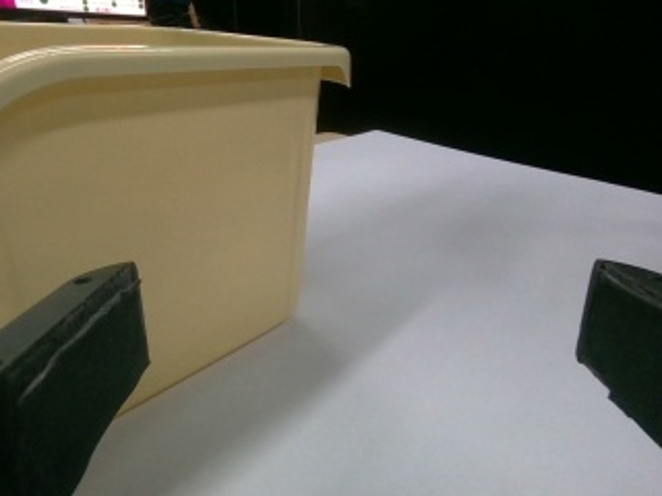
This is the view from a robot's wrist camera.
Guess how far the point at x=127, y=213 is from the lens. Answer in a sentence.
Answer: The point at x=127, y=213 has a depth from the camera of 0.165 m.
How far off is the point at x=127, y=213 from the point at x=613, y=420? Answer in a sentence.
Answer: distance from the point at x=613, y=420 to the point at x=127, y=213 is roughly 0.246 m
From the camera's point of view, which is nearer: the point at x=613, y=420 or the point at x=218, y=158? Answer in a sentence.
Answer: In the depth comparison of the point at x=613, y=420 and the point at x=218, y=158, the closer one is the point at x=218, y=158.
